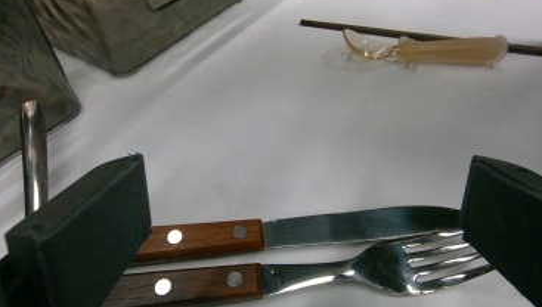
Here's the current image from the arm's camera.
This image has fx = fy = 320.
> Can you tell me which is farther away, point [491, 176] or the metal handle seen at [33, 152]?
The metal handle seen at [33, 152]
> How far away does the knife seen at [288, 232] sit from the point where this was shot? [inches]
5.6 inches
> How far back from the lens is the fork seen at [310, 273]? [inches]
5.2 inches
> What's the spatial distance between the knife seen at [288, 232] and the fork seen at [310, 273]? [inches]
0.8 inches
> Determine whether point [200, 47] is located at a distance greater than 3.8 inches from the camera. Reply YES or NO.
YES
